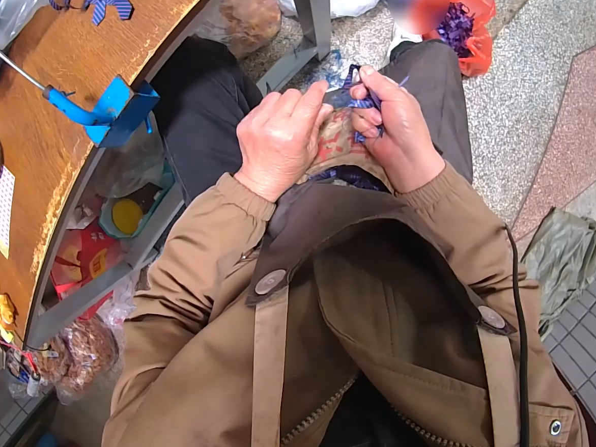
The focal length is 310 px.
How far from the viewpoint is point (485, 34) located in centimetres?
57.5

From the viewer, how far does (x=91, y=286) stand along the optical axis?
788mm

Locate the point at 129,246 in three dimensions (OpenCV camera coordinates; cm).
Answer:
(-56.9, 7.7, 94.2)

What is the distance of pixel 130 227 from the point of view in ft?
2.683

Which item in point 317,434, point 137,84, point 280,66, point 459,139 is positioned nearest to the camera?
point 317,434

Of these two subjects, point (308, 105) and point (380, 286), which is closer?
point (380, 286)

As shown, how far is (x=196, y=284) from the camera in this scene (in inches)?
12.63

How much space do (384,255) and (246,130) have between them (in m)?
0.177

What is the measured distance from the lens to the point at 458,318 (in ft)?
0.664

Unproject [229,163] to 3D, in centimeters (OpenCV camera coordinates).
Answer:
(-8.8, -7.7, 39.0)

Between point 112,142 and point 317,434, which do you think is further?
point 112,142

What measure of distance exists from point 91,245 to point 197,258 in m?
0.732

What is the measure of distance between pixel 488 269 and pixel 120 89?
422 mm

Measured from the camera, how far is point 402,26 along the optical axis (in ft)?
2.264

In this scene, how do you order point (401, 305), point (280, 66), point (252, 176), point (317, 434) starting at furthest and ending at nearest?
1. point (280, 66)
2. point (252, 176)
3. point (401, 305)
4. point (317, 434)

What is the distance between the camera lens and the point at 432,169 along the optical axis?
290 mm

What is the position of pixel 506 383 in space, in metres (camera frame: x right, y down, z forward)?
(0.123, 0.097, 0.138)

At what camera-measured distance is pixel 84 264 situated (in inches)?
30.54

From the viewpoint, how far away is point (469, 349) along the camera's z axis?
174mm

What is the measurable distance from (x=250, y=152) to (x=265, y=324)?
189mm

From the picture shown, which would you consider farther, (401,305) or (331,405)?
(401,305)

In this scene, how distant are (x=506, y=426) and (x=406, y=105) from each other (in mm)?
284

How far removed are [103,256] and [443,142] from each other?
106.4cm
